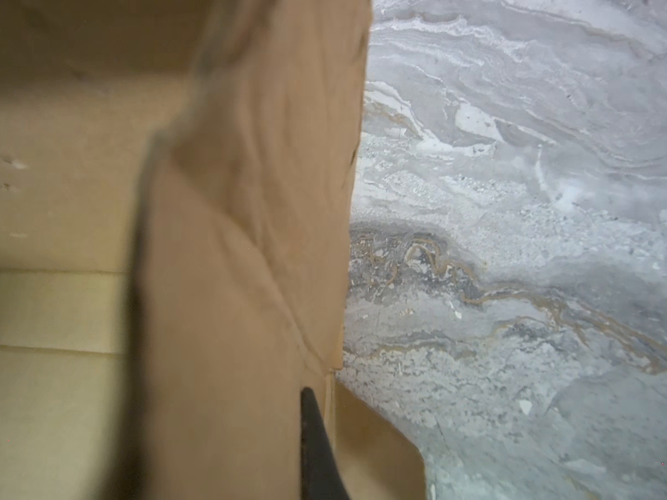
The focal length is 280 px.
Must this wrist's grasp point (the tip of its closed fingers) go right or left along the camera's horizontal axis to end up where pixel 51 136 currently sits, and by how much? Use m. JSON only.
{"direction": "left", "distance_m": 0.074}

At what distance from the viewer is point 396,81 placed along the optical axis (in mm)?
228

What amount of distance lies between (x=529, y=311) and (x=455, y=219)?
59mm

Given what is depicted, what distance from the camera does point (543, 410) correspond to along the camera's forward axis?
15.1 centimetres

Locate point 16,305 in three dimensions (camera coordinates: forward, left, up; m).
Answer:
(0.172, 0.228, -0.038)

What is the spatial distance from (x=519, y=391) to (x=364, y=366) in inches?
2.92

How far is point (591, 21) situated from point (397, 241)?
0.670 feet

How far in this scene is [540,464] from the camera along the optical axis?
144 mm

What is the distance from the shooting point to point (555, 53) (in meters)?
0.217

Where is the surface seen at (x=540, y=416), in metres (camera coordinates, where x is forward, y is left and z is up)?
(0.150, -0.096, -0.074)

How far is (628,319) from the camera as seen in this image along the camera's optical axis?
6.29 inches

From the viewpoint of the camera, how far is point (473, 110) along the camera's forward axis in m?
0.210

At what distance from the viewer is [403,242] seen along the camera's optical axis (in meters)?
0.184

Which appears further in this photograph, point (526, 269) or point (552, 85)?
point (552, 85)

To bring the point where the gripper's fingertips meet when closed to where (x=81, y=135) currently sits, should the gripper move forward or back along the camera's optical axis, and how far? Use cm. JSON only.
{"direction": "back", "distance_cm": 1.8}

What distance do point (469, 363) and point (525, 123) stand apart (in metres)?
0.150

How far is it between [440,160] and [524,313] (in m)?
0.100

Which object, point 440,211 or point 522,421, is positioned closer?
point 522,421

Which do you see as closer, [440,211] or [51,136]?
[51,136]

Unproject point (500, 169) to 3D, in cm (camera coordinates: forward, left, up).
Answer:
(19.3, -10.3, 4.8)

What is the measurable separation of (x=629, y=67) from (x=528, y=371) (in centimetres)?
19.5

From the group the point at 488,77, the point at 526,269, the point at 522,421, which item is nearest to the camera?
the point at 522,421

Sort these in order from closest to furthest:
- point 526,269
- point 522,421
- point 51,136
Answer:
point 51,136 → point 522,421 → point 526,269

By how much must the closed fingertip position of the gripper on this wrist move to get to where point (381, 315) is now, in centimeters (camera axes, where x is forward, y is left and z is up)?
(7.7, -4.1, 1.3)

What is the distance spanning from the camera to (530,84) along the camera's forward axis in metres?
0.211

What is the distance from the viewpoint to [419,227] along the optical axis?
186 mm

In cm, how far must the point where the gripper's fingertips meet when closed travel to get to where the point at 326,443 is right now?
2.7
